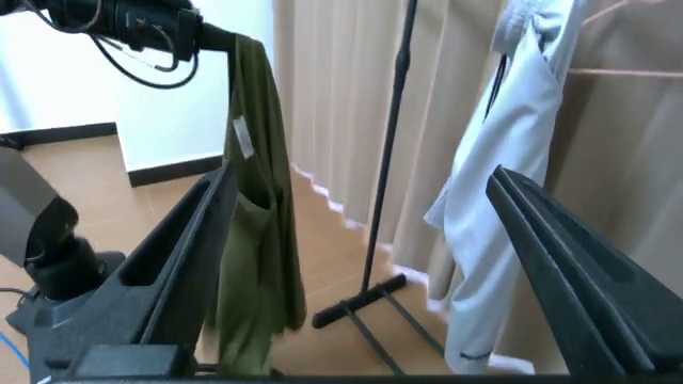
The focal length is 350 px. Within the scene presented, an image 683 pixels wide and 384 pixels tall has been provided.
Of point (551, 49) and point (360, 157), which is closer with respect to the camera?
point (551, 49)

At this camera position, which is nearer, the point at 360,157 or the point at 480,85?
the point at 480,85

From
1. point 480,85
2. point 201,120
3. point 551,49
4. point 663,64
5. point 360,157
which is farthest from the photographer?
point 201,120

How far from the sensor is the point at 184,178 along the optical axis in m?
1.874

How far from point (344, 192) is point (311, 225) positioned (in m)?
0.231

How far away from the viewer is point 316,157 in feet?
4.994

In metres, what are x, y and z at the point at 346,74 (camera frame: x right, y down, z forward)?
(0.021, -0.431, 1.220)

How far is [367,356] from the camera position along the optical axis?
1.019m

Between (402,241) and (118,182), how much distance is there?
1560 mm

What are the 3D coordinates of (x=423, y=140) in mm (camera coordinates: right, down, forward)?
(245, -164, 1024)

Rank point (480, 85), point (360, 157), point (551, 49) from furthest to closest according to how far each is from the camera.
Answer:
1. point (360, 157)
2. point (480, 85)
3. point (551, 49)

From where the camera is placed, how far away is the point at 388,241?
52.57 inches

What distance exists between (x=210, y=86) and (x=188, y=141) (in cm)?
32.8

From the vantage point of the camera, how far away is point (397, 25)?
98.2 cm

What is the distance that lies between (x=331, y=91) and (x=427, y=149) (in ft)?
1.664

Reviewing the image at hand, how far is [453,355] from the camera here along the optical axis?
0.748 meters

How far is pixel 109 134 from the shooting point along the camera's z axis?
2349 mm

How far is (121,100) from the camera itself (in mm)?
1642

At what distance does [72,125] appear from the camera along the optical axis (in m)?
2.156

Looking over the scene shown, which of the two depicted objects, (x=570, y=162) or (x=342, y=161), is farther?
(x=342, y=161)

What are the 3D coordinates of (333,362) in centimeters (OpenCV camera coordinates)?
(-2.0, 48.7, 100.6)

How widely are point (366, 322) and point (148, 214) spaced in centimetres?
113.6

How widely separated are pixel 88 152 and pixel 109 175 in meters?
0.426
